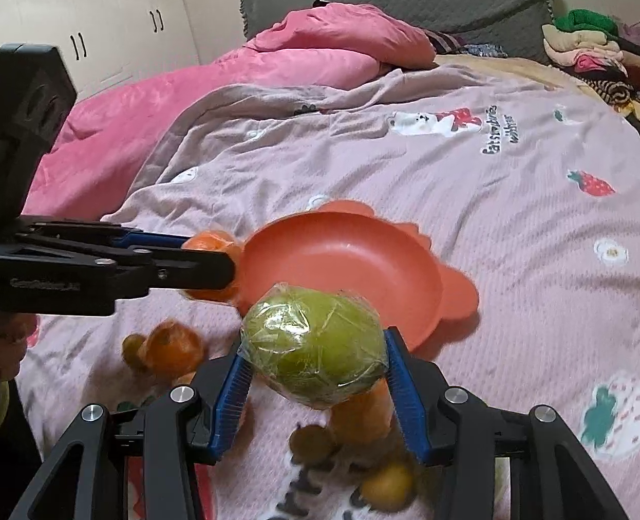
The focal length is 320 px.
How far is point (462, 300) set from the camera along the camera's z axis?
0.580ft

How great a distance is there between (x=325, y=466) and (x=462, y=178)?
28.8 cm

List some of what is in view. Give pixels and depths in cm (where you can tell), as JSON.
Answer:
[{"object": "blanket", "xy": [502, 226], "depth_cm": 23.4}, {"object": "film-wrapped green pear", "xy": [315, 347]}]

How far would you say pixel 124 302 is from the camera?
23.6 centimetres

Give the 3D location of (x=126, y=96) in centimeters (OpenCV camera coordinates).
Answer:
(-35.3, -29.7, 43.8)

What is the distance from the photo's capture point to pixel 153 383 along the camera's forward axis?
18.7cm

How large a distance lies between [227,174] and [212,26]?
8.644 ft

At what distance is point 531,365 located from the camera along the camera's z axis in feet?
0.464

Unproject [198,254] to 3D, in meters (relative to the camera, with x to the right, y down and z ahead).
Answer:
(-0.056, -0.002, 0.139)

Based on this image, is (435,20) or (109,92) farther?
(435,20)

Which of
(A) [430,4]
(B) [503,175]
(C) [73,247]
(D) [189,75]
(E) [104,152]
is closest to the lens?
(C) [73,247]

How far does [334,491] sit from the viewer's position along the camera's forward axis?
0.419 ft

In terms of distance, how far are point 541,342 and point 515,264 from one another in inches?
2.84

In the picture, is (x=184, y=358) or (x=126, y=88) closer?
(x=184, y=358)

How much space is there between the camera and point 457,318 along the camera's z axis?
0.549 ft

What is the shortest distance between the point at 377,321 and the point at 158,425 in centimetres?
7.6

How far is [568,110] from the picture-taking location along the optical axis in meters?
0.463

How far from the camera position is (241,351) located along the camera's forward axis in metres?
0.100
